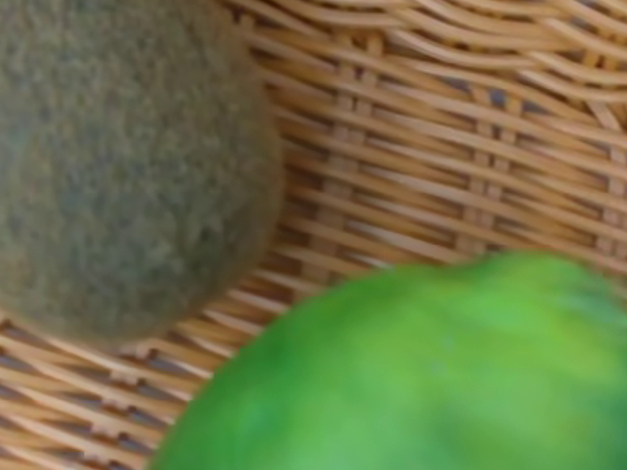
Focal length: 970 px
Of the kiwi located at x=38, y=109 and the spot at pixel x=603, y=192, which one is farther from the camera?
the spot at pixel x=603, y=192
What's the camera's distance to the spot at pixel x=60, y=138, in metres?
approximately 0.131 metres
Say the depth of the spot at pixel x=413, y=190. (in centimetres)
approximately 17.9 centimetres
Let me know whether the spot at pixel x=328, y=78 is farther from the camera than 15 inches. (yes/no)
no
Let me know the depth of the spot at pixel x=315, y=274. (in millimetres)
approximately 179 millimetres
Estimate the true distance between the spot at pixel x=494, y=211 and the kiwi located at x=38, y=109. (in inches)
approximately 3.4 inches
